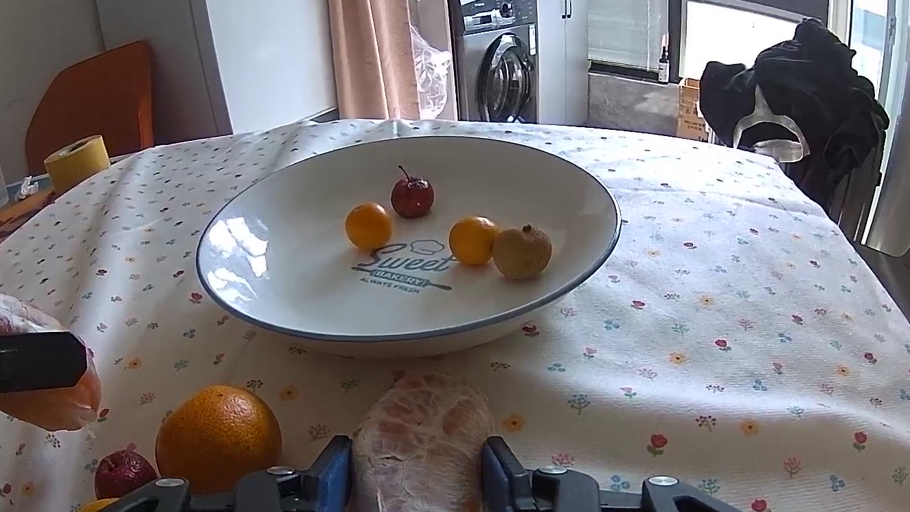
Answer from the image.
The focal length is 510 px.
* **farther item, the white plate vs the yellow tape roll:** The yellow tape roll.
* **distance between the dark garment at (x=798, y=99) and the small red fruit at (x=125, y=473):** 1.161 m.
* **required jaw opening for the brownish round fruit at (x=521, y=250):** 0.028 m.
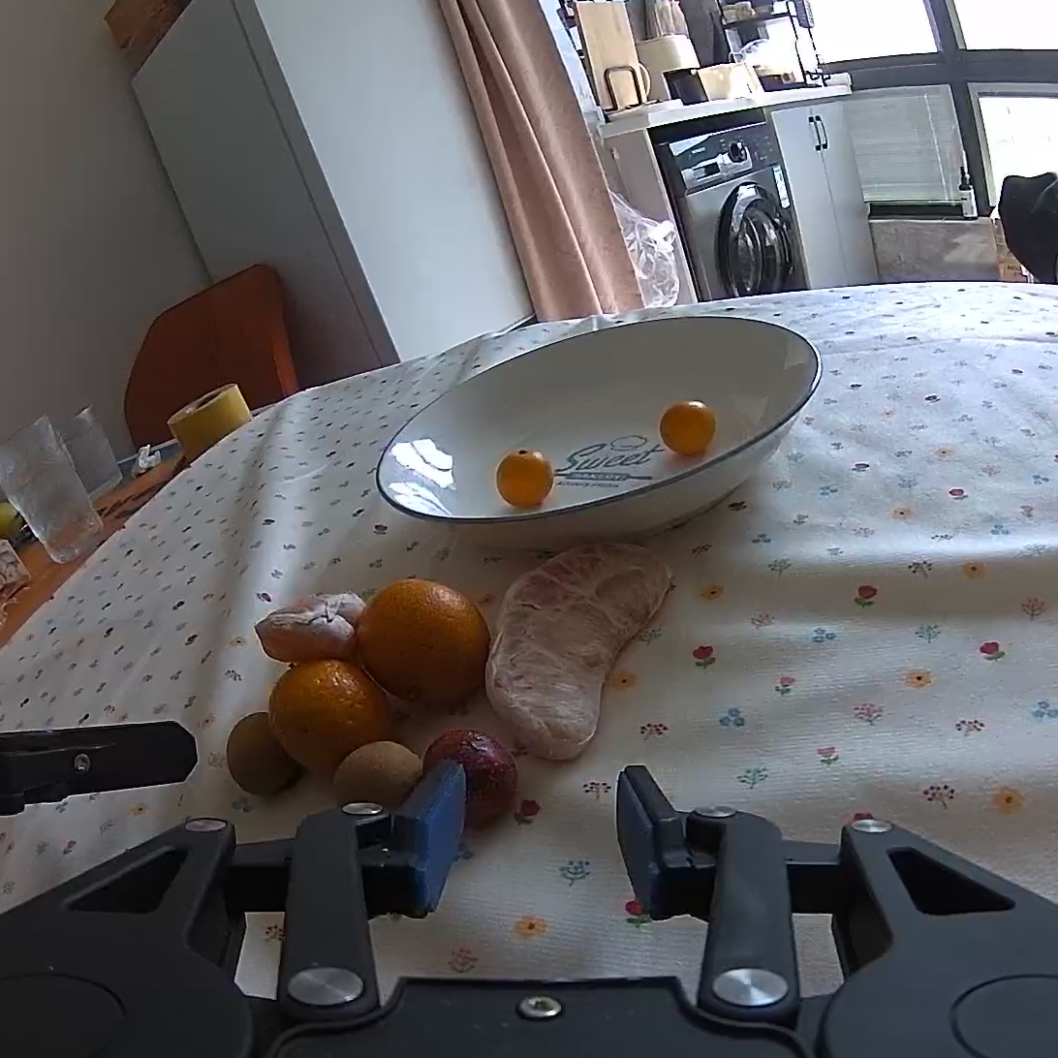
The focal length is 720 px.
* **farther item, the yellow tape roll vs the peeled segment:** The yellow tape roll.
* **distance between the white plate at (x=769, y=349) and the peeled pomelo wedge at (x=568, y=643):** 0.191 m.
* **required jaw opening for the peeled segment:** 0.019 m.
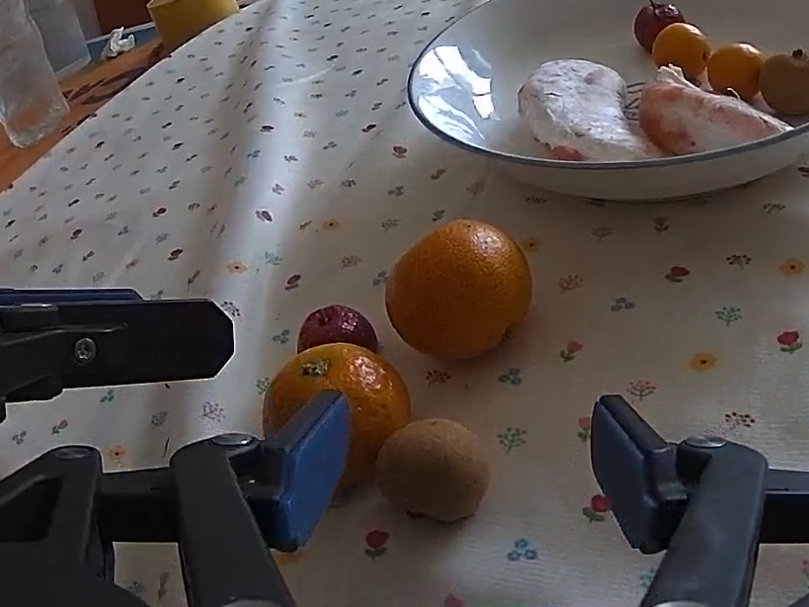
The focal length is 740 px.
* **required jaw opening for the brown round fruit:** 0.027 m.
